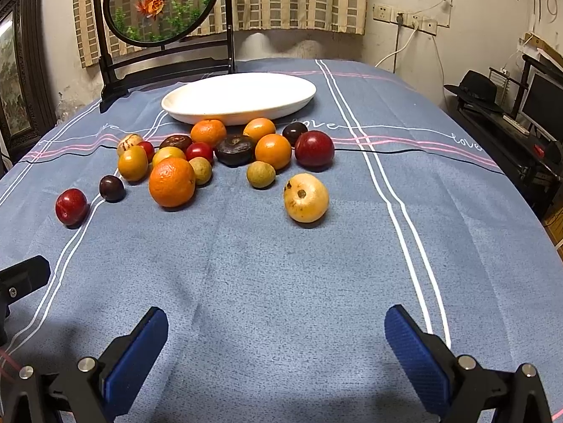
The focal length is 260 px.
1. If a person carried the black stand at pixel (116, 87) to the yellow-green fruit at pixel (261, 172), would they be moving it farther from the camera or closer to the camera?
closer
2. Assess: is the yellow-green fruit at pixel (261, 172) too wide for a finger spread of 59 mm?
no
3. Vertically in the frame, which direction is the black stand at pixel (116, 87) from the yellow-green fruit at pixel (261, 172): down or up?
up
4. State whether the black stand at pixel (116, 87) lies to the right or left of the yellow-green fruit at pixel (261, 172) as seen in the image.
left
